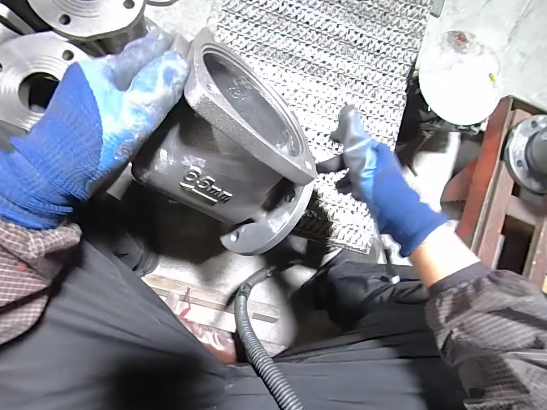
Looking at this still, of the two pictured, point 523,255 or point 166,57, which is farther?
point 523,255

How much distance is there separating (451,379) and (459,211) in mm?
530

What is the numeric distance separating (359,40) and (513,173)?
48.4 centimetres

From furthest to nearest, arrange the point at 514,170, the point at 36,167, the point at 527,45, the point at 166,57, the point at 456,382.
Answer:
the point at 527,45, the point at 514,170, the point at 456,382, the point at 166,57, the point at 36,167

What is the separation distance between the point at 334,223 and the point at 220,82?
0.300 metres

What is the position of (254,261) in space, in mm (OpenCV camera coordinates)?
(-46, 140, 679)

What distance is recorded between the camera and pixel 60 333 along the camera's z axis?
24.8cm

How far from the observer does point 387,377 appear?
303 millimetres

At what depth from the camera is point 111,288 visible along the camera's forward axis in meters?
0.291

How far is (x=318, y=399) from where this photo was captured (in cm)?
30.9

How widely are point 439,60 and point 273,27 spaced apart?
299 mm

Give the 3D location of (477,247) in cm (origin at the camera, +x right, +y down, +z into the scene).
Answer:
(47.7, 9.9, 64.6)

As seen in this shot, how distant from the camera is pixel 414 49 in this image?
0.530m

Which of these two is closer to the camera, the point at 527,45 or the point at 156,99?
the point at 156,99

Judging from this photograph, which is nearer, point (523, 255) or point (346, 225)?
point (346, 225)

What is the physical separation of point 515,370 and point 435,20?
0.897 m

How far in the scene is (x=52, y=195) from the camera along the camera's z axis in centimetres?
17.7

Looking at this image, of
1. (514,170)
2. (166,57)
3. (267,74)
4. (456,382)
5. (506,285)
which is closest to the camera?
(166,57)

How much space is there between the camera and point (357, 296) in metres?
0.467

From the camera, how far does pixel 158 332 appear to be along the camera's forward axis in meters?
0.313

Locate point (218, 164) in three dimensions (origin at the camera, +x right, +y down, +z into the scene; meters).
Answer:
(-0.050, -0.037, 0.252)

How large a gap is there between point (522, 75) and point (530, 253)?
0.520 meters

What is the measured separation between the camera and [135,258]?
1.593ft
